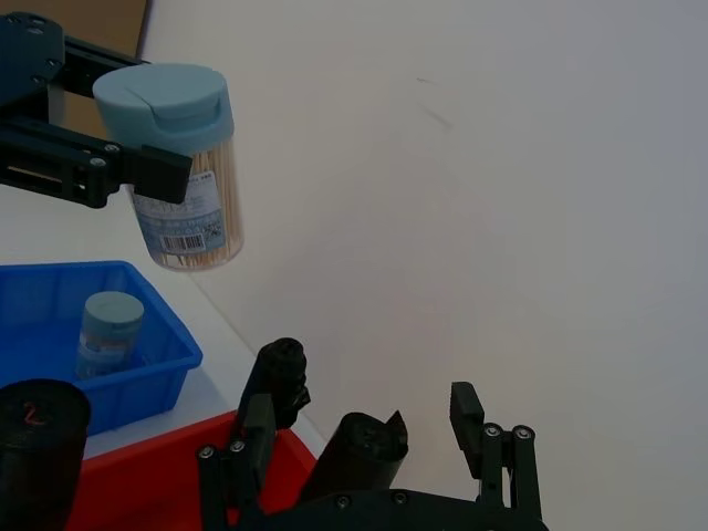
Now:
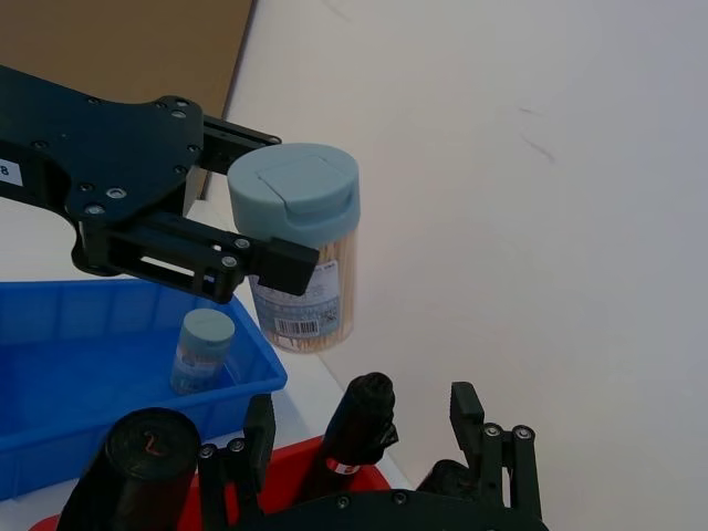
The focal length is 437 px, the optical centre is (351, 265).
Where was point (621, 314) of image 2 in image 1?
[511, 266]
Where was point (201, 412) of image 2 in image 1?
[110, 394]
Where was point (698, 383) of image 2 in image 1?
[575, 321]
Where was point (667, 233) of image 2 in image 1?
[545, 188]
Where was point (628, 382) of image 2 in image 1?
[520, 327]
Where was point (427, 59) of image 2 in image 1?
[330, 31]
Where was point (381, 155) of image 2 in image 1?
[290, 129]
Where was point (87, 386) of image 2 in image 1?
out of view
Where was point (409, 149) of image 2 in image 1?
[317, 122]
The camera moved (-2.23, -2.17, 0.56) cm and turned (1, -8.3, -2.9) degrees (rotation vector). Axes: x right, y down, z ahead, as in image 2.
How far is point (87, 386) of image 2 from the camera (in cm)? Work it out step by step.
Match in image 1: out of view, so can't triangulate
Depth ≈ 41.3 cm
